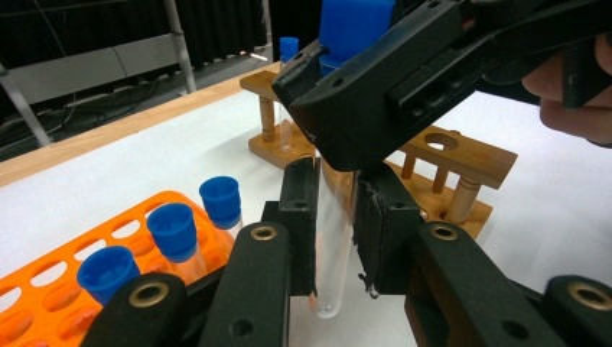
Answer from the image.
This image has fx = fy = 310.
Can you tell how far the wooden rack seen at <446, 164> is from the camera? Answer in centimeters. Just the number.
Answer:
20.2
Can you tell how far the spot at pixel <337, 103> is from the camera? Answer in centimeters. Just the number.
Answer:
6.9
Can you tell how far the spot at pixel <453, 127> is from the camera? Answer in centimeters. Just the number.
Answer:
39.3
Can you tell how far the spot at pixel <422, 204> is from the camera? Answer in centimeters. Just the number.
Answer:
26.7
